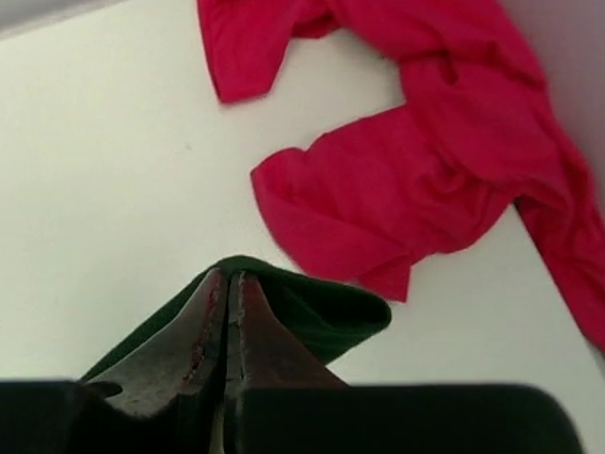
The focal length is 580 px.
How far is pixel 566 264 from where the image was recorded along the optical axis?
467 mm

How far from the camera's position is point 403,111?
44.6 cm

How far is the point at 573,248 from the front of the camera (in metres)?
0.46

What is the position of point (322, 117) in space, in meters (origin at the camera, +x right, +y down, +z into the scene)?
(0.015, -0.088, 0.462)

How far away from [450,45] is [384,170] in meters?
0.11

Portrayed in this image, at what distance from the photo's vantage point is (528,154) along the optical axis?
0.44 meters

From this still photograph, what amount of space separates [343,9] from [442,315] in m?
0.24

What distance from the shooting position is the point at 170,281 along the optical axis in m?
0.41

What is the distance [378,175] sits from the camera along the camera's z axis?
425mm

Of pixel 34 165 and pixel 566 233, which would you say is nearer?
pixel 34 165

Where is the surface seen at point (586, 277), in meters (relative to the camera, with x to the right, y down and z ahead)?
(0.220, 0.039, 0.467)

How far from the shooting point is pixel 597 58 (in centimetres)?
41.2

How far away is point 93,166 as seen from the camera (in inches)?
16.52

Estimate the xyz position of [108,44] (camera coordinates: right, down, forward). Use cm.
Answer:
(-15.6, -14.7, 44.5)

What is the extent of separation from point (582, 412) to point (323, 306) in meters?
0.36

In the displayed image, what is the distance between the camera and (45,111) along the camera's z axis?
423mm

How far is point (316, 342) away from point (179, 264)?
0.27m

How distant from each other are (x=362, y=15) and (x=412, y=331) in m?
0.24

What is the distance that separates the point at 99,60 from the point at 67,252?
15.6 cm
